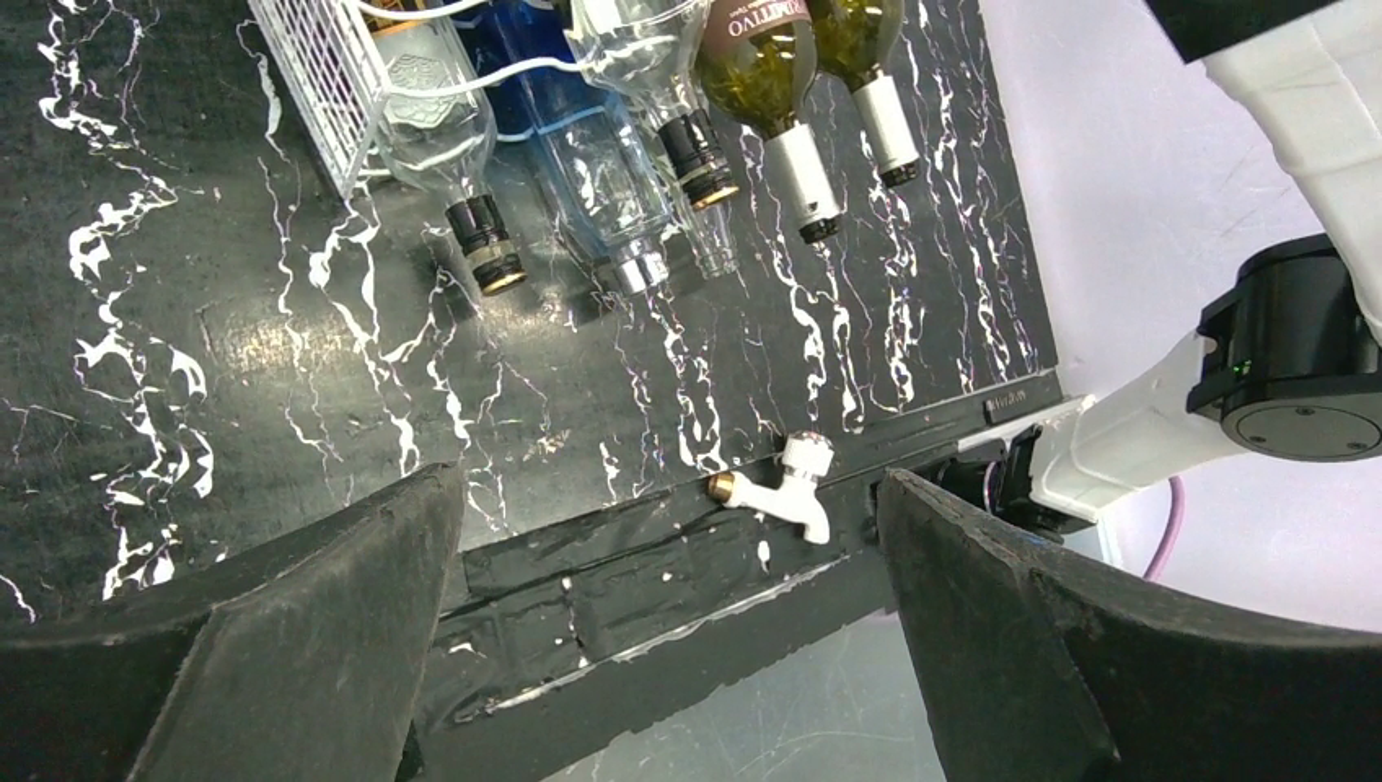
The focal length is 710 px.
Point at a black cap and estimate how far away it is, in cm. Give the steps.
Pixel: (688, 134)
Edges: (679, 116), (715, 200)
Span in pixels = sqrt((715 - 679)^2 + (200 - 116)^2) = 91 px
True span ≈ 4.7 cm
Depth = focal length * true span / span in pixels = 710 * 4.7 / 91 = 36.7 cm
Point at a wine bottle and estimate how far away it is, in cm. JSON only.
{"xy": [755, 61], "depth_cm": 40.4}
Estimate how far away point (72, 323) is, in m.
0.348
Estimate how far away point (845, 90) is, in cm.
66.8
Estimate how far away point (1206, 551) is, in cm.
75.8
